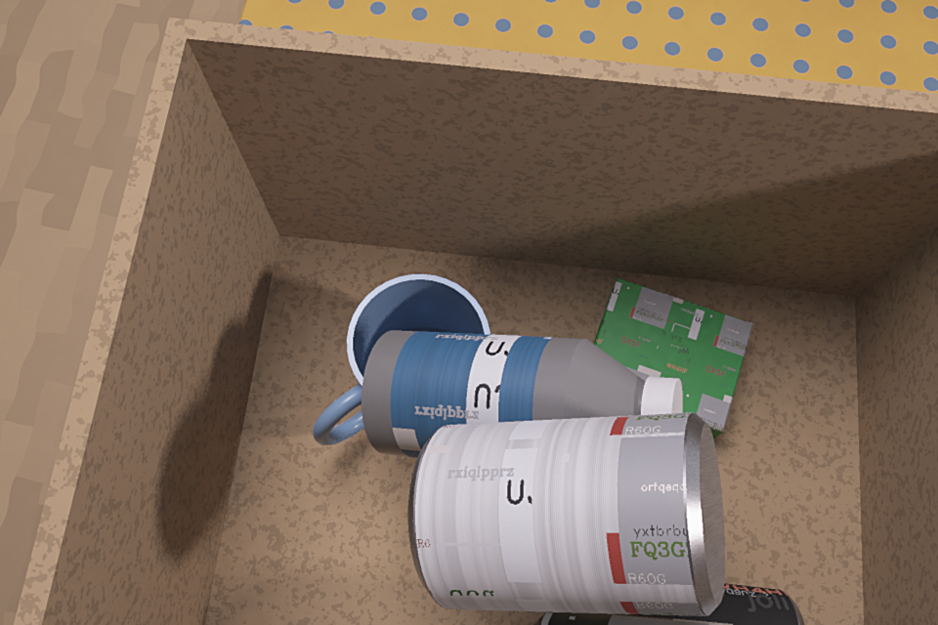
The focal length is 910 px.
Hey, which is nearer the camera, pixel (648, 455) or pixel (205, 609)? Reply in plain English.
Weighing pixel (648, 455) against pixel (205, 609) for camera distance, the nearer is pixel (648, 455).
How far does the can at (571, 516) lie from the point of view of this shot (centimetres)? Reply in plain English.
From the viewpoint of this photo, the can at (571, 516) is 32.2 cm away.
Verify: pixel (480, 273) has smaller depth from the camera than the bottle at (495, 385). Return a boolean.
false
